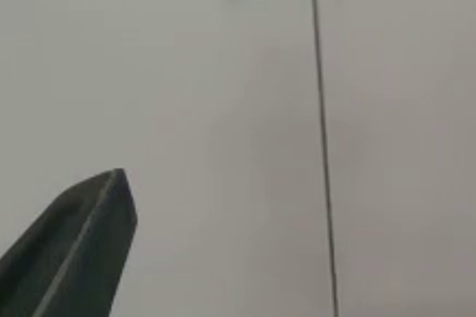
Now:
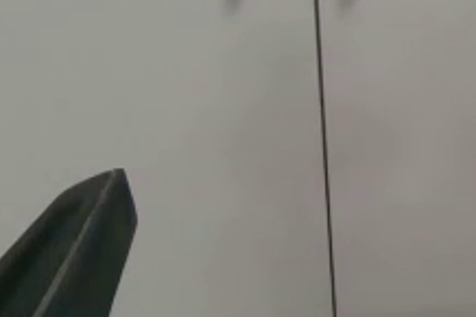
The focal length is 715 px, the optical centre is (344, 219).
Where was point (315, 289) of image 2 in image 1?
[315, 266]
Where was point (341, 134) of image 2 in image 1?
[338, 113]
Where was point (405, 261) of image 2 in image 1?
[400, 237]
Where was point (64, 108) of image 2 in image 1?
[77, 90]
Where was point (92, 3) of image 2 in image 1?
out of view
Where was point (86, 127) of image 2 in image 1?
[97, 109]
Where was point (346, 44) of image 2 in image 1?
[341, 27]
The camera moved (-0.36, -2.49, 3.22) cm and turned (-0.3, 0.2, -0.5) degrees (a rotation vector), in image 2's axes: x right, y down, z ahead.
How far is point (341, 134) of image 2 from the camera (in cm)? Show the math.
Same point in image 1: (338, 113)
Lens distortion: small
Corrected for the turn = (338, 113) rotated by (0.3, -0.2, 0.5) degrees = (336, 109)
Disparity in y = 109 - 134 = -25 px
Pixels from centre = 109 - 219 = -110 px
Depth = (focal length * move down - pixels from centre * move ahead) / disparity = (715 * (-2.49) - (-110) * 3.22) / (-25) = (-1780.35 - (-354.2)) / (-25) = -1426.15 / (-25) = 57.0 cm
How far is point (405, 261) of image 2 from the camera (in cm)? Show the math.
Same point in image 1: (400, 237)
Lens distortion: small
Corrected for the turn = (400, 237) rotated by (0.3, -0.2, 0.5) degrees = (397, 234)
Disparity in y = 234 - 261 = -27 px
Pixels from centre = 234 - 219 = 15 px
Depth = (focal length * move down - pixels from centre * move ahead) / disparity = (715 * (-2.49) - 15 * 3.22) / (-27) = (-1780.35 - 48.3) / (-27) = -1828.65 / (-27) = 67.7 cm
